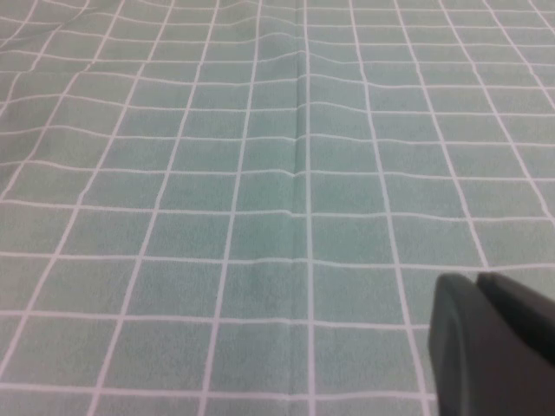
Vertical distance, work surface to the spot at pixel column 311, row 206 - 0.0 inches
